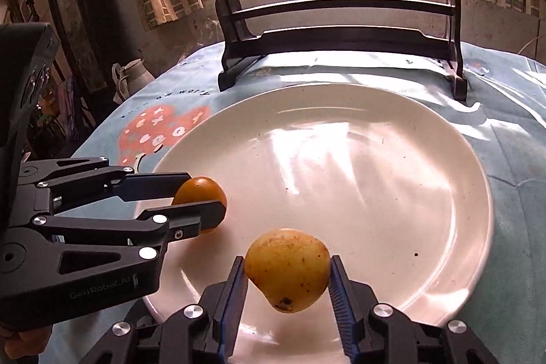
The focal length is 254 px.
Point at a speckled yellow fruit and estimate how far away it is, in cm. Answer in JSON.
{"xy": [287, 281], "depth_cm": 9.7}
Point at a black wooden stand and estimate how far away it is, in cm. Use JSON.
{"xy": [334, 36], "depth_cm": 31.5}
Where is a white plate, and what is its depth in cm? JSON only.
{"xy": [355, 178], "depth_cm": 18.8}
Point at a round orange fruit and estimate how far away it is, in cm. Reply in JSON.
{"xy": [200, 189], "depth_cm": 15.9}
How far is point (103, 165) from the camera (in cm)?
14.0
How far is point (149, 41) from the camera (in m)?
1.065
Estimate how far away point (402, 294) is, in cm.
12.1
